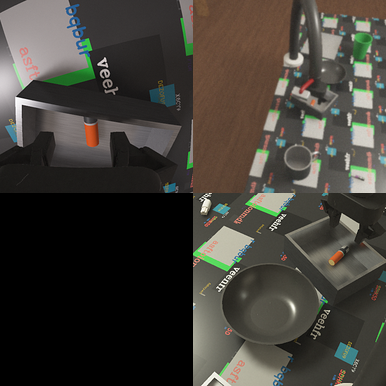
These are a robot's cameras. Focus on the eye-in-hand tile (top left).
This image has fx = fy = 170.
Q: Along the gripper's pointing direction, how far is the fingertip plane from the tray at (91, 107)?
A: That'd be 1.5 cm.
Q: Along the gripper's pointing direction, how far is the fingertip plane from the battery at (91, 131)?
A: That'd be 3.6 cm.
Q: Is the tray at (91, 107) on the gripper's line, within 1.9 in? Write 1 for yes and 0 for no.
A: 1
